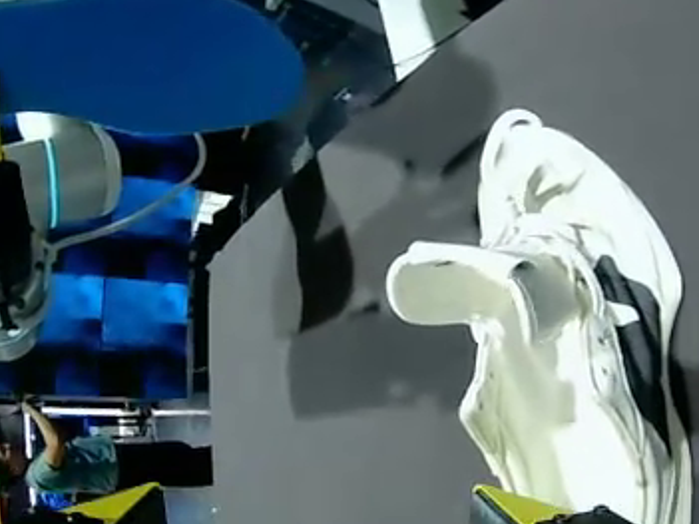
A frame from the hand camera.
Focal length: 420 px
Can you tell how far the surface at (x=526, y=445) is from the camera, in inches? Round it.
About 7 in.
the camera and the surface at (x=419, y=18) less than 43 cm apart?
No.
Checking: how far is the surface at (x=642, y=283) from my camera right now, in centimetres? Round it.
Around 18 cm.
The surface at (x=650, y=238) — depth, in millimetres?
Somewhere near 191 mm.
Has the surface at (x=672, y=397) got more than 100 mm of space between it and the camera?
Yes.
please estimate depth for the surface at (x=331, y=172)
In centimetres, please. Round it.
Depth: 54 cm.
